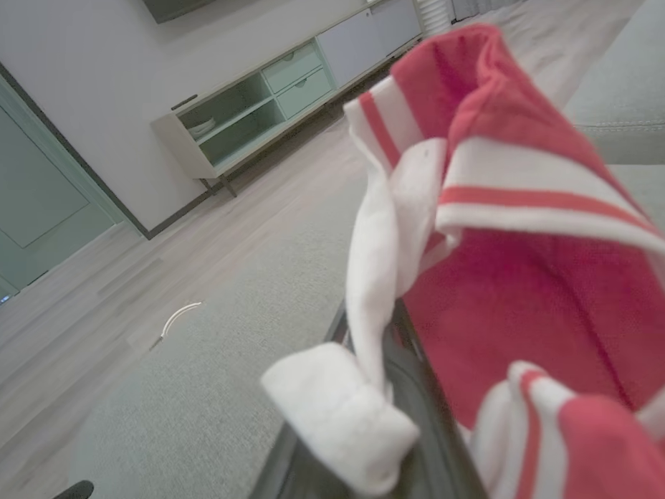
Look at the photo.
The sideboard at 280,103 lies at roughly 2.2 m from the camera.
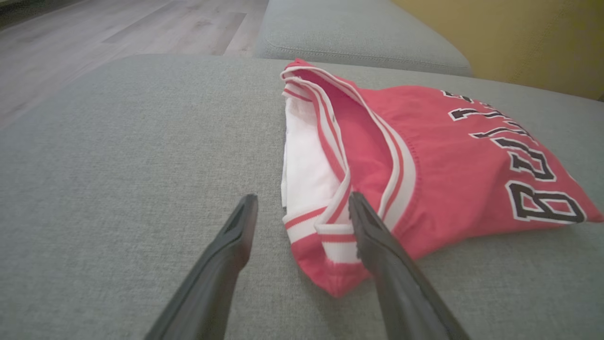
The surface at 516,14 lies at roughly 0.5 m from the camera.
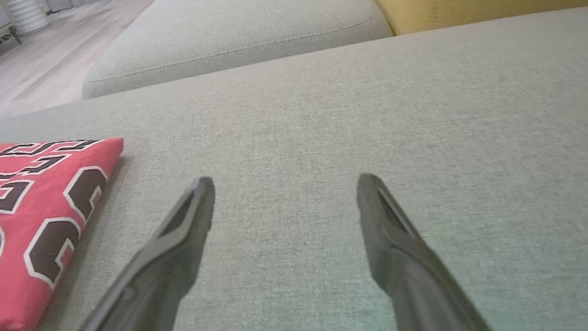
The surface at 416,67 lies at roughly 0.3 m from the camera.
